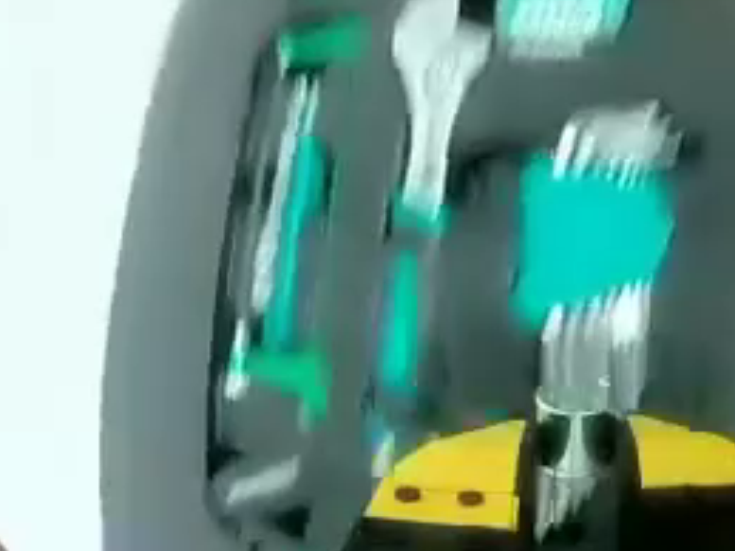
Need to know if the open toolbox at 185,330 is further from the camera than the adjustable wrench at 424,188. (Y/N)
Y

Give the 3D distance separating the adjustable wrench at 424,188 and pixel 586,26. Tell me briefly.
It's about 8.6 cm.

Okay, pixel 534,177 versus pixel 716,205: which one's closer to the camera? Tell me briefly.
Pretty sure it's pixel 716,205.

How far is pixel 708,535 from me, looking through this camera? Tell me briefly.
The depth is 6.2 cm.

Quick one: depth of pixel 353,350? Tell me briefly.
The camera is 24.1 cm from pixel 353,350.

